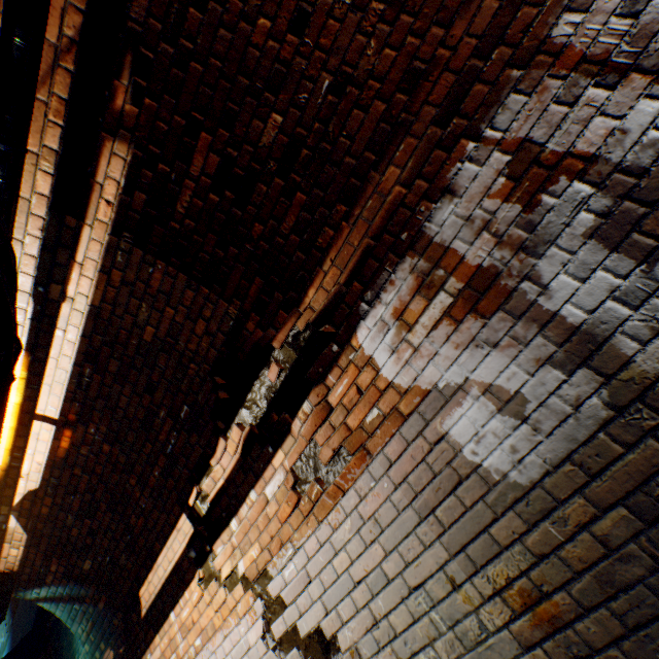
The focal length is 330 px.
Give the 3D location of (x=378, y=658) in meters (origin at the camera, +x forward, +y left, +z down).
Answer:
(1.71, -0.25, 1.71)

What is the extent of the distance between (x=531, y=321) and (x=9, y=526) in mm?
5472

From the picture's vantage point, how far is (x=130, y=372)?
2.84 meters

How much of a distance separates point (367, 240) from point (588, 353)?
3.84ft

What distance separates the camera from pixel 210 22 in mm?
1897

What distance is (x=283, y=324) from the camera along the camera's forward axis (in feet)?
7.31

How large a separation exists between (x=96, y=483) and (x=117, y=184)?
2965 mm

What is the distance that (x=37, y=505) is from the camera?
357cm

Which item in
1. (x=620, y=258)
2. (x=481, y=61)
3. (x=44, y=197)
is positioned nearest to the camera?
(x=620, y=258)

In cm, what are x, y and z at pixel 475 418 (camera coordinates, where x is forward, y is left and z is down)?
(149, -66, 40)

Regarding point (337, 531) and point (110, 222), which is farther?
point (110, 222)

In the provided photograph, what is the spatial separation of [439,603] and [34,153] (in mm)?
3435

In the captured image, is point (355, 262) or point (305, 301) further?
point (305, 301)

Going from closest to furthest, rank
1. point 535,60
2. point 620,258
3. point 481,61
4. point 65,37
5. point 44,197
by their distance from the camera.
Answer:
point 620,258
point 535,60
point 481,61
point 65,37
point 44,197

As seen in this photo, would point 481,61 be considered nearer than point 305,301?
Yes

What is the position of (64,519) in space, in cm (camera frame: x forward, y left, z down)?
(365, 294, 211)

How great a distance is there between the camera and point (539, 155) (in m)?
1.38

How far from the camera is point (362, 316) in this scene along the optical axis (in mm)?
1909

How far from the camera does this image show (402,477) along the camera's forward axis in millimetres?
1705

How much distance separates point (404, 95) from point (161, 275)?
6.60 ft

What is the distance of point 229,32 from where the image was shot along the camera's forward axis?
6.27ft

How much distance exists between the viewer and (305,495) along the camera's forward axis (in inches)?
82.5

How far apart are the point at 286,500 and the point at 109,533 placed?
2734 millimetres
